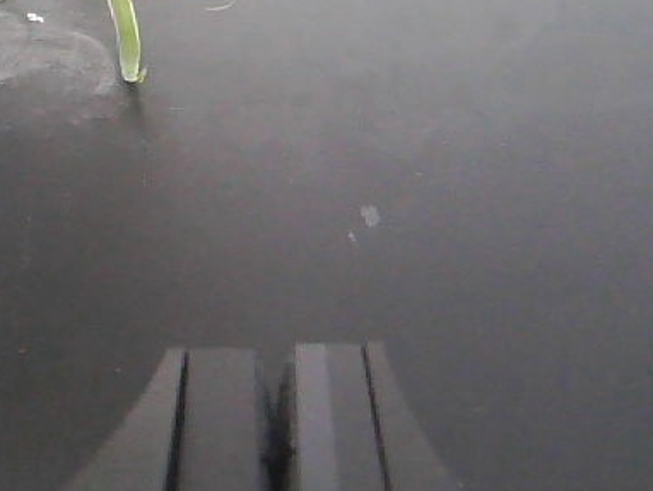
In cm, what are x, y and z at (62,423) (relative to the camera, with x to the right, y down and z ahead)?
(-8.7, 5.8, 27.7)

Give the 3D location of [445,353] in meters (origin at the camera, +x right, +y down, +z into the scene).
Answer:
(0.041, 0.038, 0.303)

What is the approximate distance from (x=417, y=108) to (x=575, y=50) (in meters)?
0.11

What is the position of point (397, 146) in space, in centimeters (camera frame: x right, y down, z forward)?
(3.4, -4.8, 40.7)

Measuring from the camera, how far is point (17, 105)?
1.424 ft

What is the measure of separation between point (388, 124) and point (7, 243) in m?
0.19

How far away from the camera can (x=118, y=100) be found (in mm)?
441

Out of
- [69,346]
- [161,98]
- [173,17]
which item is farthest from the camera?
[173,17]

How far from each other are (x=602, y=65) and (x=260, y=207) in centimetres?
22.3

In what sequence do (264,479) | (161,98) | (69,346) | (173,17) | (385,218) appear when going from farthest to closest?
(173,17), (161,98), (385,218), (69,346), (264,479)

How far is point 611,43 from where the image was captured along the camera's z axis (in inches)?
19.37

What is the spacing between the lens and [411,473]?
0.09 metres

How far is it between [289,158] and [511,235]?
0.362 feet

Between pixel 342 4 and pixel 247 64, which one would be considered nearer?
pixel 247 64

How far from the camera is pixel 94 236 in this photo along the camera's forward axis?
351 mm

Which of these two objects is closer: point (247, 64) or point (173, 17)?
point (247, 64)

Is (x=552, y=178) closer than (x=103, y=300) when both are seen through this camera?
No

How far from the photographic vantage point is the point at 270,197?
0.38 meters

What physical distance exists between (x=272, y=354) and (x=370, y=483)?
0.694ft

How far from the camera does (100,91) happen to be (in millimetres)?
448

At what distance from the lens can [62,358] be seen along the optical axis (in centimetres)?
29.9

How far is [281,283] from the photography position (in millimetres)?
331

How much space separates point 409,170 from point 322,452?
0.30m
